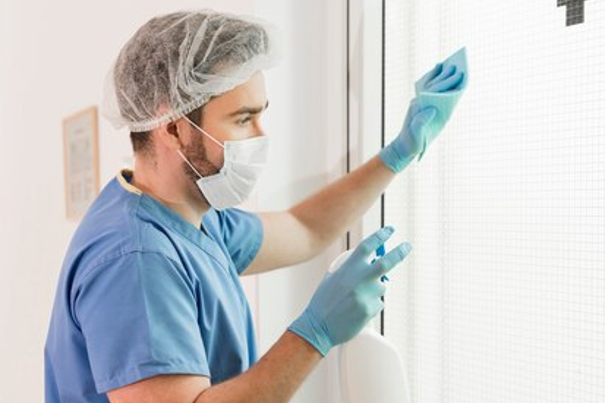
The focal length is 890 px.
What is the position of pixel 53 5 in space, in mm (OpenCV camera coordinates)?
(-709, -560, 2590)

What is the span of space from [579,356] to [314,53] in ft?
2.51

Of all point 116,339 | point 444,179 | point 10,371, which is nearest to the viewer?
point 116,339

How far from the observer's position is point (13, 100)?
9.92ft

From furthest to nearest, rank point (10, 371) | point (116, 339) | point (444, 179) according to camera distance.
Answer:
point (10, 371), point (444, 179), point (116, 339)

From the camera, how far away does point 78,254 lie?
3.89 ft

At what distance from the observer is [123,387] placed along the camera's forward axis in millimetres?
1075

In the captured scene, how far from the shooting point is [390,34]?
153cm

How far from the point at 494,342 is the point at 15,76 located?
220 cm

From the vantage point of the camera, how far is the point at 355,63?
5.15ft

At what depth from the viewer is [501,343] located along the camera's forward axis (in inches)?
49.8

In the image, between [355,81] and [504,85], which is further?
[355,81]

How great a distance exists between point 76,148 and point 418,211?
1.22 m

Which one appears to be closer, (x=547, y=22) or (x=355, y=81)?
(x=547, y=22)

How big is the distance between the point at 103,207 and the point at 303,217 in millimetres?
359

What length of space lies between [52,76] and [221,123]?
5.09 ft

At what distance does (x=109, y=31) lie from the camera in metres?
2.18

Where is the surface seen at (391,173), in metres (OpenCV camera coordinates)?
(0.14, -0.04, 1.38)

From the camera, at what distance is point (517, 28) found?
1.24 meters

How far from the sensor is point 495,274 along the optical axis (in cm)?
128

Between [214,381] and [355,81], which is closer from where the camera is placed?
[214,381]

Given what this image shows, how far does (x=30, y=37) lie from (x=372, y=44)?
5.28 feet

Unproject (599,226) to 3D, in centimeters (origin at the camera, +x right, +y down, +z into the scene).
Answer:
(38, 3, 110)
